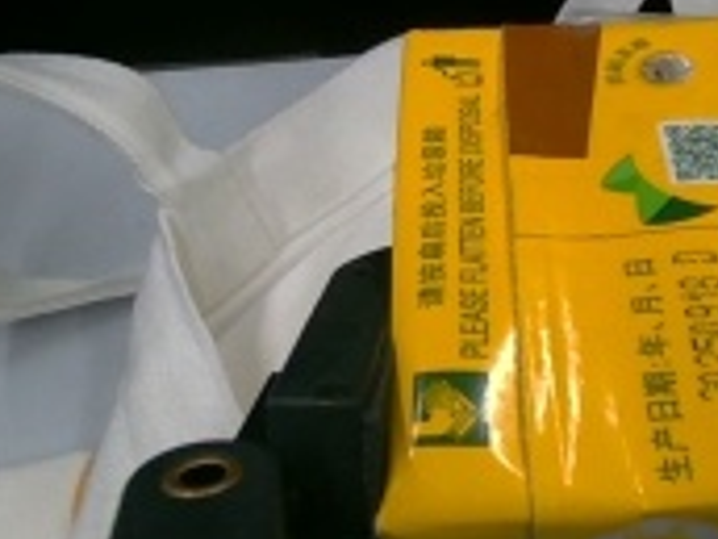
point (715, 444) z distance from camera: 0.06 metres
point (661, 265) distance to camera: 0.07 metres
est. distance point (323, 353) to point (661, 265): 0.03 metres
point (636, 127) range from camera: 0.08 metres
closer: point (319, 394) or point (711, 31): point (319, 394)
line length point (711, 31) to point (319, 394): 0.05 metres
measured distance point (715, 444) to point (636, 127): 0.03 metres
